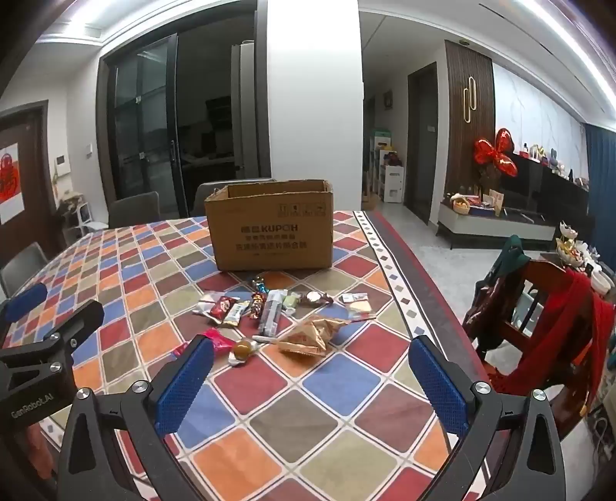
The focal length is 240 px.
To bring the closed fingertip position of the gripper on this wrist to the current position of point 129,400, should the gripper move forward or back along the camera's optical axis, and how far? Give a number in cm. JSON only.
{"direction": "back", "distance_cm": 7.7}

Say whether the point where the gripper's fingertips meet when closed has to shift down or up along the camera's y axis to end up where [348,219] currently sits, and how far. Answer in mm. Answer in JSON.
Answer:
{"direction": "up", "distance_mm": 179}

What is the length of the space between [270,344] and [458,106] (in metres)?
2.694

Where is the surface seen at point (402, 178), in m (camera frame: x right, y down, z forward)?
(1.410, -1.349, 3.306)

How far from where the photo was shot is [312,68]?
108.8 centimetres

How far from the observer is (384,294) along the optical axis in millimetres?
388

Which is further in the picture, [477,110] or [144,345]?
[477,110]

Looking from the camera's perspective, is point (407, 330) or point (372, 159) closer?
point (407, 330)

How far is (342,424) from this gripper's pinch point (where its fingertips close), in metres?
0.147

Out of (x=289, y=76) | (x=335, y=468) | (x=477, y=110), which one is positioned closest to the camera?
(x=335, y=468)

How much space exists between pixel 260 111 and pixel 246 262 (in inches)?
49.15

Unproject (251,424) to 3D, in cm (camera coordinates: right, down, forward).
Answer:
(-6.3, 16.4, 20.1)

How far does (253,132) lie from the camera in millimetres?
1391

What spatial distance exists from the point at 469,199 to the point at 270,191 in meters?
2.254

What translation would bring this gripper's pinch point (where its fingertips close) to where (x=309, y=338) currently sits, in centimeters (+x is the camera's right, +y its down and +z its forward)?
(-0.4, 4.9, 14.1)

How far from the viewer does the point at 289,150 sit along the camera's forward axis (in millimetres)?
1370

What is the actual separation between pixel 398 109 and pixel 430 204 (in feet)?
5.875

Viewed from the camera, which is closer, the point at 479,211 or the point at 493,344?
the point at 493,344

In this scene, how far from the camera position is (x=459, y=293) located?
4.890 feet

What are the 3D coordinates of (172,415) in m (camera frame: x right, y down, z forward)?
(-0.051, 0.055, 0.063)

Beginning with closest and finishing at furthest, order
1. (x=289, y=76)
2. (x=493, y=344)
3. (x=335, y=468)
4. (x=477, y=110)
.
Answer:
(x=335, y=468), (x=493, y=344), (x=289, y=76), (x=477, y=110)

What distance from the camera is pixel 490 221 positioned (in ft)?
6.205

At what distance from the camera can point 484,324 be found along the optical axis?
0.451 m

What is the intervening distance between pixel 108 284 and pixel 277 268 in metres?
0.436

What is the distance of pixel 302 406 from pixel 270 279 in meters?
0.254

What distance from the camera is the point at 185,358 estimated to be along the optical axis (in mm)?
85

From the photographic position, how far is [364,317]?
337 millimetres
